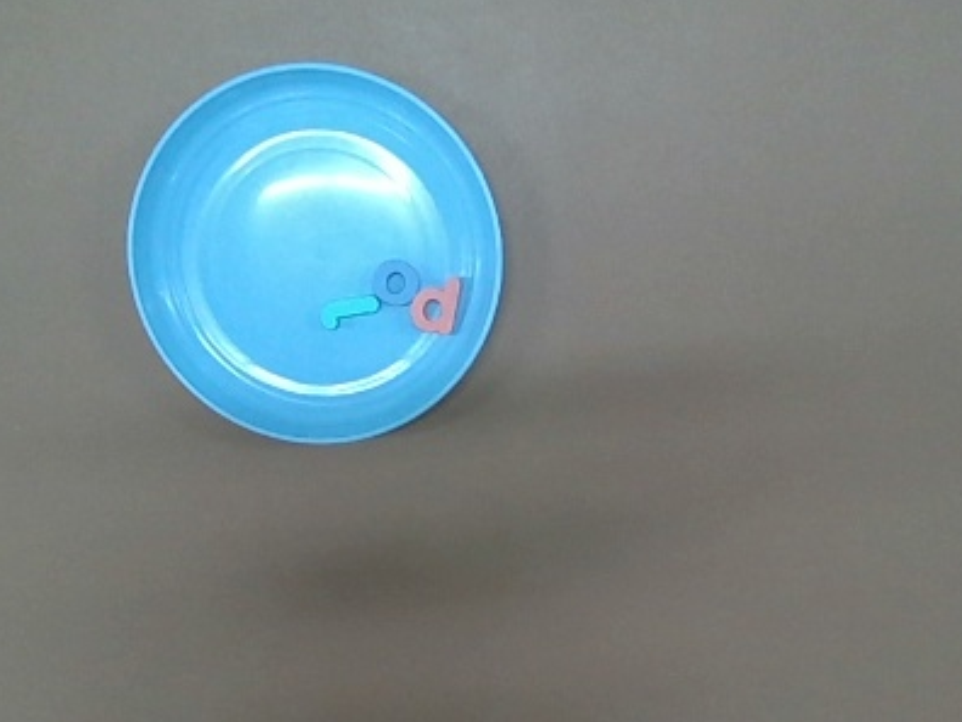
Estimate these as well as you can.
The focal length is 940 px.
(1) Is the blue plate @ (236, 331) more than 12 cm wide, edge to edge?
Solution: yes
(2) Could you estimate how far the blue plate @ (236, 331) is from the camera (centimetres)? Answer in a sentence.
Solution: The distance between the lens and the blue plate @ (236, 331) is 52.6 cm.
